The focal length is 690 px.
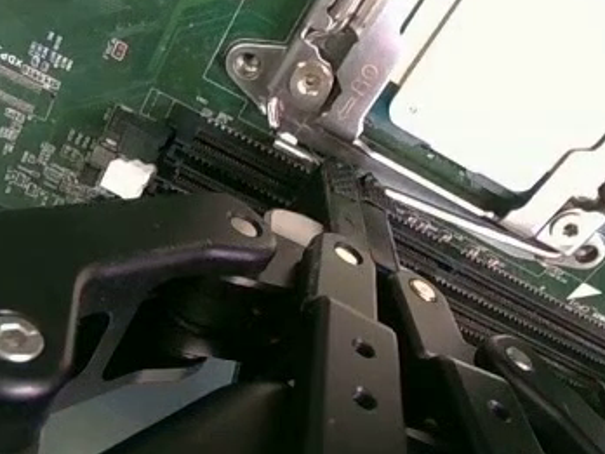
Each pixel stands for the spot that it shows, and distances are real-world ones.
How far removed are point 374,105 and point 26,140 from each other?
0.260 feet

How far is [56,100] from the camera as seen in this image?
15.2 cm

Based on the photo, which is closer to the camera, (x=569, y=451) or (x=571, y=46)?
(x=569, y=451)

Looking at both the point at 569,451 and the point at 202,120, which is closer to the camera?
the point at 569,451

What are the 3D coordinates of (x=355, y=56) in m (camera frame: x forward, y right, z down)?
(0.137, 0.010, -0.034)

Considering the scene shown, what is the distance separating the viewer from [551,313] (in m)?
0.179

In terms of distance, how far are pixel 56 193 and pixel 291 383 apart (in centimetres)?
10.0

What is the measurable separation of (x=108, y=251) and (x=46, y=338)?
0.020m

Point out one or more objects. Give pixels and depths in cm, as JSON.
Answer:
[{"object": "motherboard", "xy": [87, 6], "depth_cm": 14.0}, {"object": "cpu", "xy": [532, 58], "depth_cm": 13.6}]

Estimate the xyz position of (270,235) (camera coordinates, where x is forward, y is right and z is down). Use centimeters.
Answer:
(11.2, -0.5, 0.1)

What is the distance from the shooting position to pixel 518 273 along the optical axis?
0.174 metres

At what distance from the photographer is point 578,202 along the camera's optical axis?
15.9 cm

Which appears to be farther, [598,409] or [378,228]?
[598,409]

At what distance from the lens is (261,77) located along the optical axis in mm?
147

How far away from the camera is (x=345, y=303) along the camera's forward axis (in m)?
0.104

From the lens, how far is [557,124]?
0.144 meters

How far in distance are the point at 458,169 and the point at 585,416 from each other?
0.064m

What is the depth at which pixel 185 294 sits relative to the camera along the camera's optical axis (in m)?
0.105
